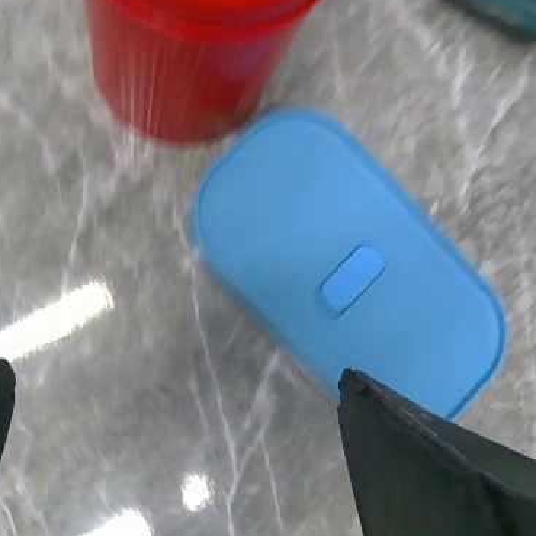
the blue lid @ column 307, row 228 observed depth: 29.9 cm
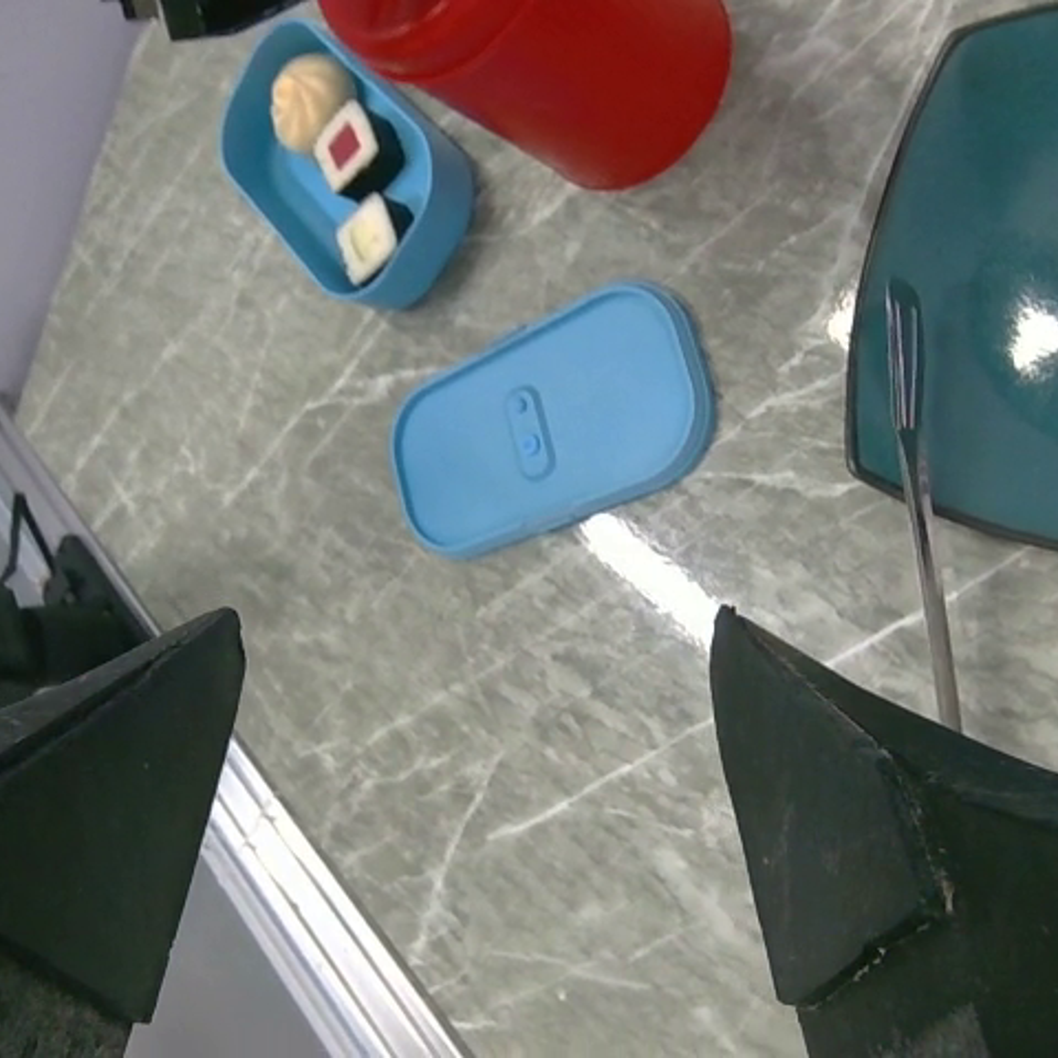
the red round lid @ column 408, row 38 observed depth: 29.3 cm
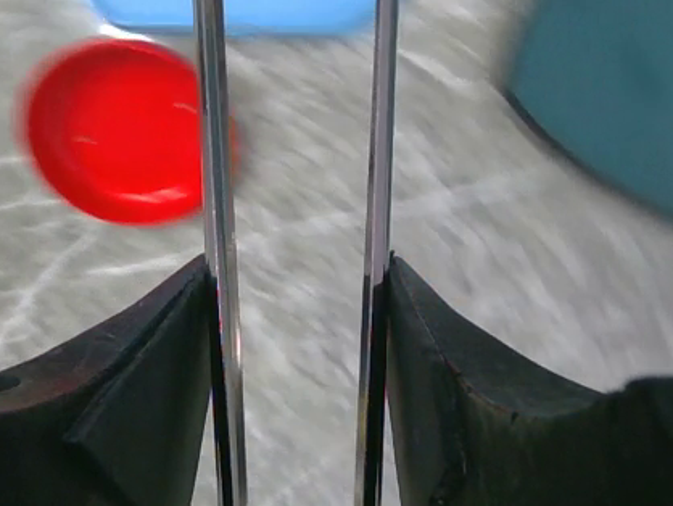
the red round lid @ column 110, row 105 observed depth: 35.4 cm
